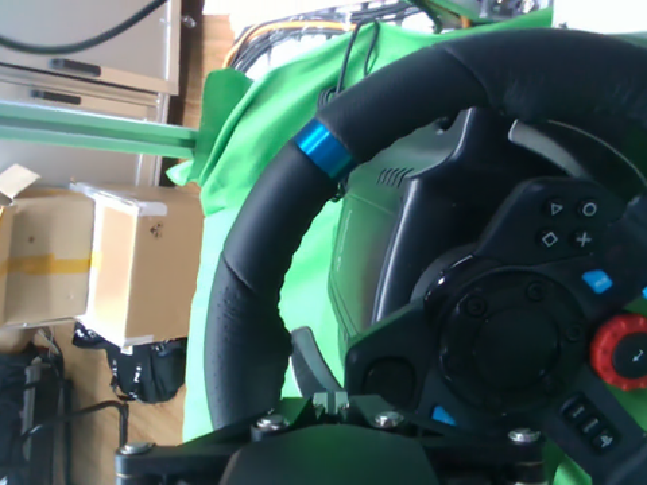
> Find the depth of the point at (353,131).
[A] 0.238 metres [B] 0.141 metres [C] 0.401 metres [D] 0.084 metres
[A]
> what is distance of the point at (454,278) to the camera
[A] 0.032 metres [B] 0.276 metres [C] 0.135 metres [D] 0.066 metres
[B]
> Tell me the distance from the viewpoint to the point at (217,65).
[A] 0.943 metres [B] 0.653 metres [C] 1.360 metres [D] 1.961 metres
[D]
